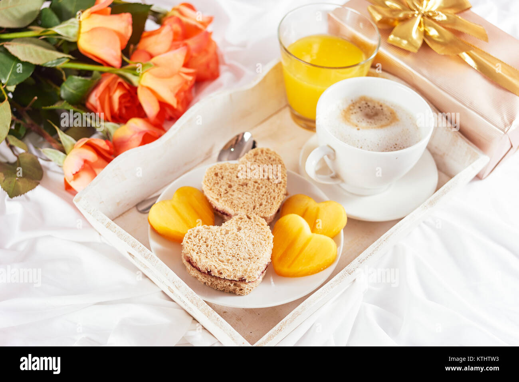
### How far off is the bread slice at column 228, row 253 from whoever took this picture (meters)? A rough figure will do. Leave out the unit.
0.58

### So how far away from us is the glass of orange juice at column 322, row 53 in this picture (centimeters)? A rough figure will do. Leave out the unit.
74

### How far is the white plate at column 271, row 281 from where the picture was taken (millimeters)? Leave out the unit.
590

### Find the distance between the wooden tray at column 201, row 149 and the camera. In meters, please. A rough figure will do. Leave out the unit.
0.70

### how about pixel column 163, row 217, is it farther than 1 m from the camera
nope

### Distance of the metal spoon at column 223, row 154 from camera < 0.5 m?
nope

